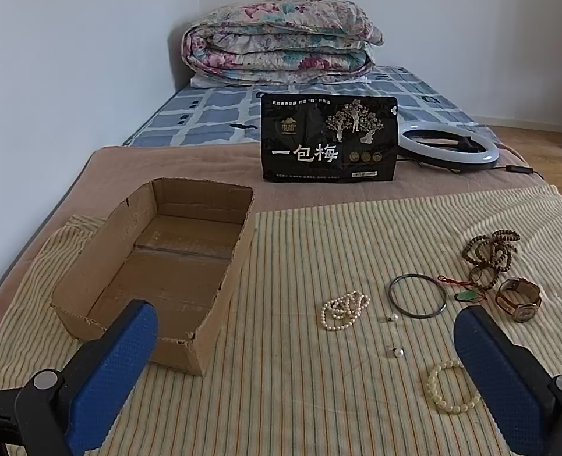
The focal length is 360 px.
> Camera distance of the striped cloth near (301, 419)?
~11.2 inches
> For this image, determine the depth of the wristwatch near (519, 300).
~14.5 inches
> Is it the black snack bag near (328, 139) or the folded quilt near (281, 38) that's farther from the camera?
The folded quilt
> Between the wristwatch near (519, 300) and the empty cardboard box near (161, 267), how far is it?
~17.8 inches
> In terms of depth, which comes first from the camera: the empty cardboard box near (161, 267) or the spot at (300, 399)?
The spot at (300, 399)
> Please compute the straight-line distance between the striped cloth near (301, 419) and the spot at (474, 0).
~79.2 inches
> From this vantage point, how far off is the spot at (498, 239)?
~17.5 inches
